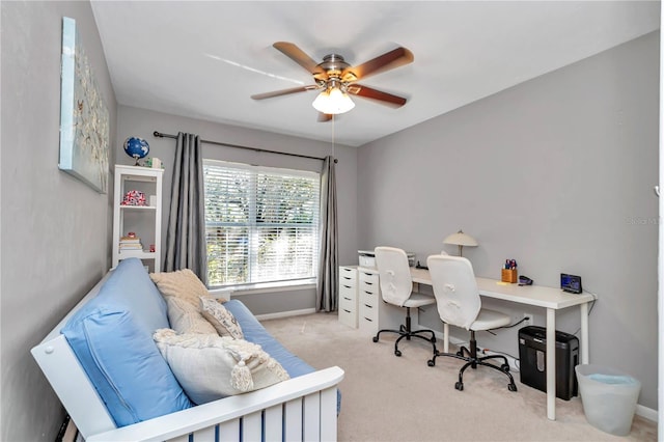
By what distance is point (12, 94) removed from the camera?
0.86 meters

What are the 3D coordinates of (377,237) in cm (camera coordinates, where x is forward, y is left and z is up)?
(453, -63, -22)

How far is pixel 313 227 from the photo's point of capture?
181 inches

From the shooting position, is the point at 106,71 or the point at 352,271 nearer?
the point at 106,71

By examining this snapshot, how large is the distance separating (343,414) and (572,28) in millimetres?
2828

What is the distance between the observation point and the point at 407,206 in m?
4.02

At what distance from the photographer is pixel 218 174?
392 cm

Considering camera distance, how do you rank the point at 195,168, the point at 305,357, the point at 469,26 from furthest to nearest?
1. the point at 195,168
2. the point at 305,357
3. the point at 469,26

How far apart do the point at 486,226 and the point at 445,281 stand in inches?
35.6

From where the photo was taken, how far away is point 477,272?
10.4 ft

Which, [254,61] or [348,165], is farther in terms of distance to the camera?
[348,165]

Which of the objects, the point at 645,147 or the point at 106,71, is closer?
the point at 645,147

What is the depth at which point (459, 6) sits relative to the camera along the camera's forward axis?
1.86 metres

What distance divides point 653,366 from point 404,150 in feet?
9.61

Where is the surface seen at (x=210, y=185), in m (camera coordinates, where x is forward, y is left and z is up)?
(3.87, 1.45, 0.43)

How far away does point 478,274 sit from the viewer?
3.15m

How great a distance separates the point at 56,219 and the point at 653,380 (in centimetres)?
330

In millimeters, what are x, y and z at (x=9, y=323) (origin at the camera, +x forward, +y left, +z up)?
(894, 884, -280)

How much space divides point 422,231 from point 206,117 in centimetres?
281

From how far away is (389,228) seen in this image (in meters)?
4.30

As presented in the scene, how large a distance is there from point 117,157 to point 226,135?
1169 mm

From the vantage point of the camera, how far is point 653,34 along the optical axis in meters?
2.06

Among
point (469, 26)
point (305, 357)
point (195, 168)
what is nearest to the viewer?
point (469, 26)
